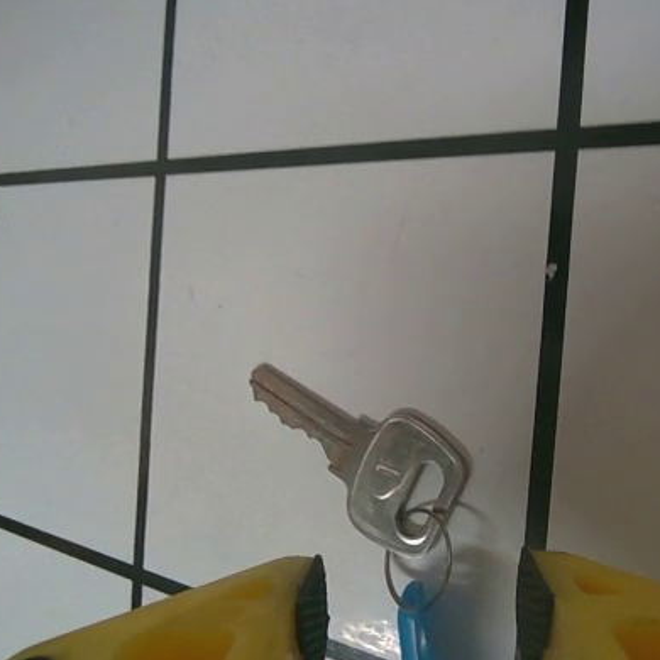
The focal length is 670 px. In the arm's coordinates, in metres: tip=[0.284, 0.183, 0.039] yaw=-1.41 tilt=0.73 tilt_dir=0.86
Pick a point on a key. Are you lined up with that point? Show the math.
Key: pixel (374, 457)
Spot straight below the gripper: (500, 546)
Error right in the picture ≈ -0.025 m
Error up in the picture ≈ 0.014 m
Picture right, in the arm's axes = (cos(yaw), sin(yaw)) = (cos(-1.41), sin(-1.41)) = (0.160, -0.987)
Picture up, in the arm's axes = (-sin(yaw), cos(yaw)) = (0.987, 0.160)
Move = error right × picture right + error up × picture up = -0.025 × (0.160, -0.987) + 0.014 × (0.987, 0.160) = (0.010, 0.027) m
New position = tip + move = (0.284, 0.183) + (0.010, 0.027) = (0.294, 0.210) m
Length of the move = √(0.010² + 0.027²) = 0.029 m
Lined up (within 0.02 m)? 0.029 ≥ 0.02, so no
